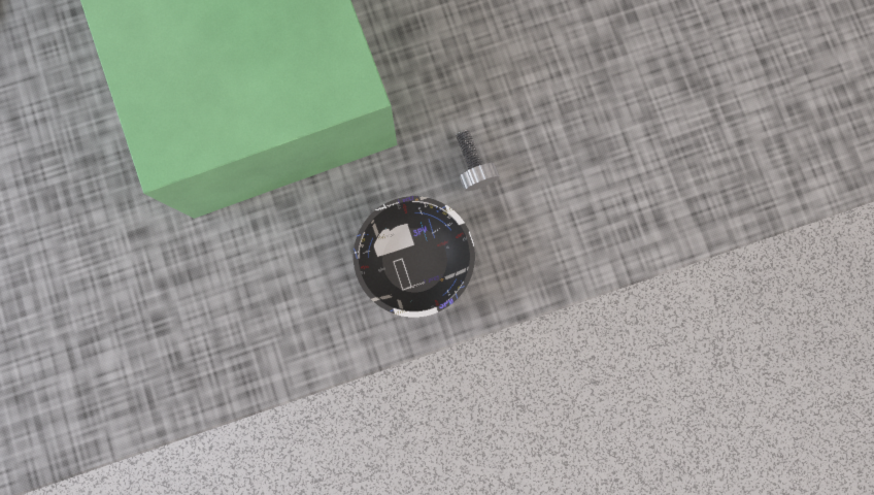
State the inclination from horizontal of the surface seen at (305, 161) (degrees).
Approximately 90°

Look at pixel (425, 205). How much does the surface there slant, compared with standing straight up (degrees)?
Approximately 20°

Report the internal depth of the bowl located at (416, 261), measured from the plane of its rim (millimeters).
Approximately 27 millimetres

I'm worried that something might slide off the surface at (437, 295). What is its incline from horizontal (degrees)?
Approximately 53°

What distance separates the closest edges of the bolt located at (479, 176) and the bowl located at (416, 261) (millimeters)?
Approximately 25 millimetres

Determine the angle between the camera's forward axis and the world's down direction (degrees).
Approximately 7°

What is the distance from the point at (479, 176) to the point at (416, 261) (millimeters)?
Approximately 79 millimetres

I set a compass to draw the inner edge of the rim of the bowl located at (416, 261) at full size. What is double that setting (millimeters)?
Approximately 80 millimetres

